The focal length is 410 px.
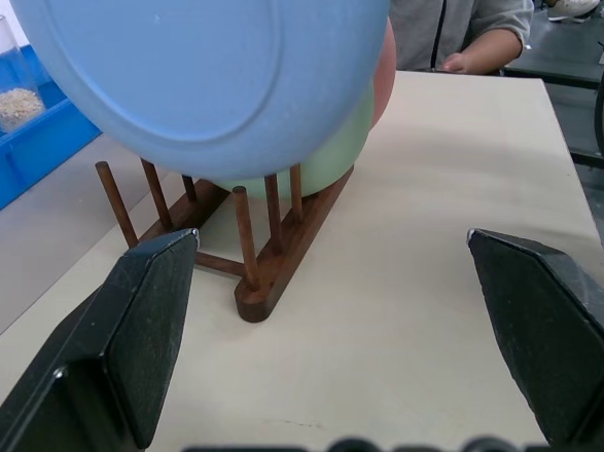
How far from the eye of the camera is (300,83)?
6.56 inches

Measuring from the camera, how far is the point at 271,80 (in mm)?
168

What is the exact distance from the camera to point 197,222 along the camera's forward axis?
32.8cm

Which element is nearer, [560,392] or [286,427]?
[560,392]

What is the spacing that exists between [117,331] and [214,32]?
141 mm

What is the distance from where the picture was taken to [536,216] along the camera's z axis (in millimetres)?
330

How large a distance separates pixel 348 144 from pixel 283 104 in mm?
113

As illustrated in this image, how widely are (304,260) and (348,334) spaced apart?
7.2 cm

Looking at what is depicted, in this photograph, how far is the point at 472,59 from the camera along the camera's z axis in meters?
0.85

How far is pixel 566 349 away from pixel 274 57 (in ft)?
0.46

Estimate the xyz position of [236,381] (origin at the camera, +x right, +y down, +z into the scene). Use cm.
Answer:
(-3.7, 8.8, 22.7)

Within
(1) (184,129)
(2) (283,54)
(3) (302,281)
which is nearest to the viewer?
(2) (283,54)

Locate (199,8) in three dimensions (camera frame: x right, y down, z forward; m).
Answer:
(-0.041, -0.088, 0.162)

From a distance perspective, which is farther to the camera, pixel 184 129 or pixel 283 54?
pixel 184 129

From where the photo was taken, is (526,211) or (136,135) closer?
(136,135)

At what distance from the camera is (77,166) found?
1.411 ft

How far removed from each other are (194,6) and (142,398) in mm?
151

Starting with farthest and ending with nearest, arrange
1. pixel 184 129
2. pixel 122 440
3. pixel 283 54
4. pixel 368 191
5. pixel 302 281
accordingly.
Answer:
pixel 368 191, pixel 302 281, pixel 184 129, pixel 283 54, pixel 122 440

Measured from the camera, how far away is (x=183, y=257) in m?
0.09

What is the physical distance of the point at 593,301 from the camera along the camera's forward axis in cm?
6.6

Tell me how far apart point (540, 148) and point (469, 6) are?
0.63 m

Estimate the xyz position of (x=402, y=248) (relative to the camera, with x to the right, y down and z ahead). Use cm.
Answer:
(7.6, 1.7, 30.6)

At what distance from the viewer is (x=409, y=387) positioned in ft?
0.71
